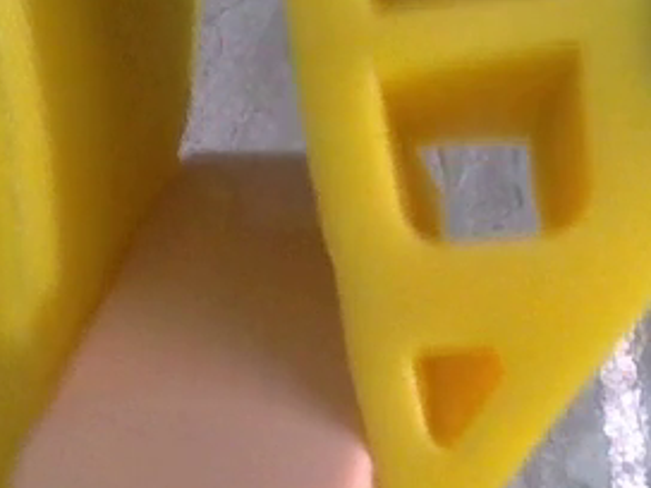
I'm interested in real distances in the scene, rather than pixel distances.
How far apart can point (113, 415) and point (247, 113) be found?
24.5 centimetres

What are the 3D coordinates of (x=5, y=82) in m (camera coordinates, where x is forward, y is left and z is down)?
(0.052, 0.018, -0.009)

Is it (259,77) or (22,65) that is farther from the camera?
(259,77)

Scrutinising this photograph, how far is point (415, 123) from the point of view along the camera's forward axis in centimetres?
5.8

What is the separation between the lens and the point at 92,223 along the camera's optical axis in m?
0.065

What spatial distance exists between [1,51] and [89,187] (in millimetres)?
15

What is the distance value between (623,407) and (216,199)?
21.2cm

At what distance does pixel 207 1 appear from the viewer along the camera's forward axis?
31.2 cm

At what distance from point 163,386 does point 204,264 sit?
14 millimetres

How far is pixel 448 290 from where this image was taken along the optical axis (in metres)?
0.052

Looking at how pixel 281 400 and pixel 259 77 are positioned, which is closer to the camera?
pixel 281 400

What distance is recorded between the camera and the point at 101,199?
67mm

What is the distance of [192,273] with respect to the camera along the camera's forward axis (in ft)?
0.233

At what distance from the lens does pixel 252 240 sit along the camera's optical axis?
0.246 ft

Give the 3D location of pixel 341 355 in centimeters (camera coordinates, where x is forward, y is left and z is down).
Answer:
(6.2, -0.1, 0.7)

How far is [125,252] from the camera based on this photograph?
0.243ft

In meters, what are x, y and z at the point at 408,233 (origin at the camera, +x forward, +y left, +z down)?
(0.052, -0.004, -0.001)

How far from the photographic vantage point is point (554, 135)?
0.189 feet

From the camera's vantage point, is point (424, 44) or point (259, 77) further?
point (259, 77)
